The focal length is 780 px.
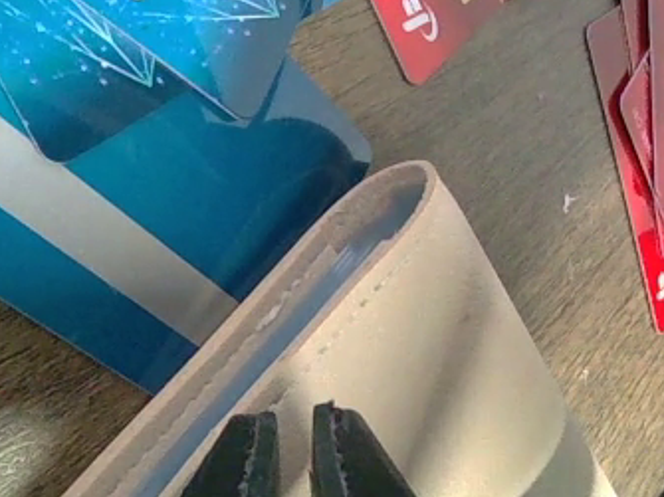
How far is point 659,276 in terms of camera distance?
0.697 ft

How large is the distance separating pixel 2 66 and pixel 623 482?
178 millimetres

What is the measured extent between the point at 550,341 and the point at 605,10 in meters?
0.083

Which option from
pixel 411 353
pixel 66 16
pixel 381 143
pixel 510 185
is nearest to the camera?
pixel 66 16

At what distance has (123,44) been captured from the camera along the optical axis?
0.323 feet

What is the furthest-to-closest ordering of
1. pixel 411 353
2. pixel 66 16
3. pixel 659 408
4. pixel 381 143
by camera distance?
pixel 659 408
pixel 381 143
pixel 411 353
pixel 66 16

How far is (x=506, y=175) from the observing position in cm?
16.3

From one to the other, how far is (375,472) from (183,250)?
0.151 ft

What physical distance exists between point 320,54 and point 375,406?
56mm

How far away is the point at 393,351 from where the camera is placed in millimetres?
111

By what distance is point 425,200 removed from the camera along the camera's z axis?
4.49 inches

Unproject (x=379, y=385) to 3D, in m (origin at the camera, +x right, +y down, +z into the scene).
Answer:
(0.006, 0.019, 0.110)

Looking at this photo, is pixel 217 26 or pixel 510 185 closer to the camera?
pixel 217 26

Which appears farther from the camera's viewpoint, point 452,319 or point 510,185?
point 510,185

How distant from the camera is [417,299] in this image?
11.4 cm

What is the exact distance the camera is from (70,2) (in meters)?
0.093

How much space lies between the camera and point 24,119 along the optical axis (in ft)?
0.296

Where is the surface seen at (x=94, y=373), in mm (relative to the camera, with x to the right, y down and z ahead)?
(-31, 16, 100)

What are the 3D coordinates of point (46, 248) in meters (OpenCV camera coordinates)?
(-0.035, 0.000, 0.094)

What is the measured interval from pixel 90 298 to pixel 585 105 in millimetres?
132

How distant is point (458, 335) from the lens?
4.74 inches

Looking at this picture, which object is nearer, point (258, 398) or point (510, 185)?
point (258, 398)

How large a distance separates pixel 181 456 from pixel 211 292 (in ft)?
0.075
